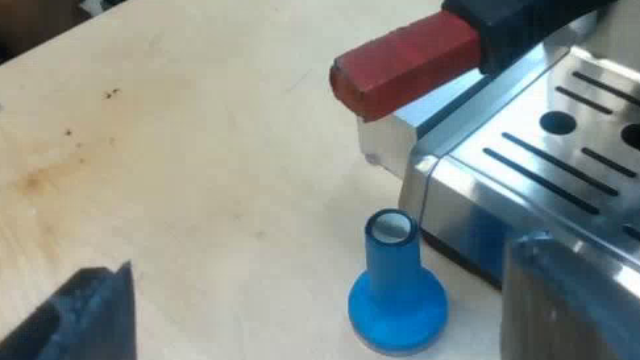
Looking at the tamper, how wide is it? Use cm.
~4.3 cm
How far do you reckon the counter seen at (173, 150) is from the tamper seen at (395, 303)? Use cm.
~20.7 cm
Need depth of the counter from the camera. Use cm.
~53.5 cm
